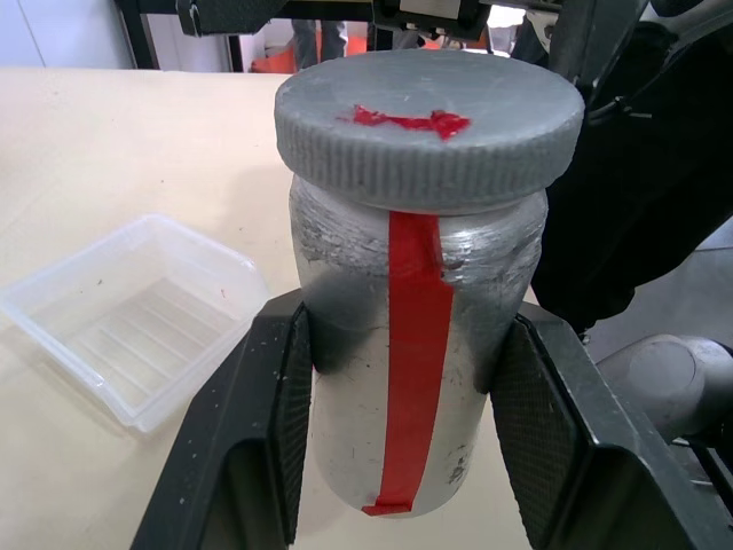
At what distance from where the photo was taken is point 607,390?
63mm

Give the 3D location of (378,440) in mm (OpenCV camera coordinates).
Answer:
(2, 33, 88)

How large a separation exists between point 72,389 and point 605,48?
277 mm

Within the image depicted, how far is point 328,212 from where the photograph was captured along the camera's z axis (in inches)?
2.64

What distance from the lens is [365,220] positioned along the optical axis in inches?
2.52

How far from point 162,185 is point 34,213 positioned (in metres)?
0.10

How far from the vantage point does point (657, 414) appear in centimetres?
32.7

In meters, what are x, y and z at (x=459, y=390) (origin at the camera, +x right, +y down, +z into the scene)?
(0.017, 0.021, 0.081)

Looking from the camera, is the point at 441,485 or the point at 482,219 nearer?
the point at 482,219

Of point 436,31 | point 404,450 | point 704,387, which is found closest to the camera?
point 404,450

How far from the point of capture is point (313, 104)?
0.07 meters

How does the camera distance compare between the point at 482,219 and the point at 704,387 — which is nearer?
the point at 482,219

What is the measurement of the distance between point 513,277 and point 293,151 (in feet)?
0.12

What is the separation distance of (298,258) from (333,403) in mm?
31

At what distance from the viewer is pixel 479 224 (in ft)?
0.21

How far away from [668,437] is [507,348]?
1.100ft

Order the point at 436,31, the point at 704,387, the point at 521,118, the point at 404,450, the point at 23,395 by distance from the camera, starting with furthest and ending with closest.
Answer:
the point at 704,387
the point at 23,395
the point at 436,31
the point at 404,450
the point at 521,118

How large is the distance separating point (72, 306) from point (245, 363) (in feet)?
0.90

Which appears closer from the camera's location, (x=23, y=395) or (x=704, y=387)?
(x=23, y=395)

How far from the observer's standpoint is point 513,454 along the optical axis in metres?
0.08

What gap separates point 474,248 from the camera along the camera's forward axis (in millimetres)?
64

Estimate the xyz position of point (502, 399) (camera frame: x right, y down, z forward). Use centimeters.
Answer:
(2.6, 2.4, 8.5)

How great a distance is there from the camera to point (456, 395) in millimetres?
81
